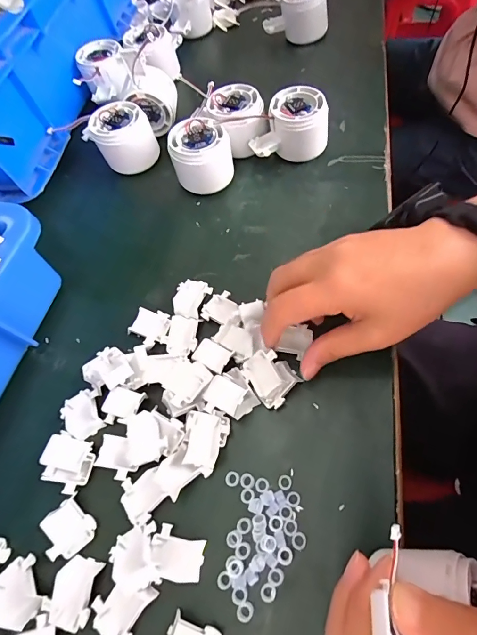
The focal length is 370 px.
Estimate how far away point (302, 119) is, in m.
0.36
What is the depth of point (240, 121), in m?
0.37
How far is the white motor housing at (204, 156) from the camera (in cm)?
37.2
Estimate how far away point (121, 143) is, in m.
0.37
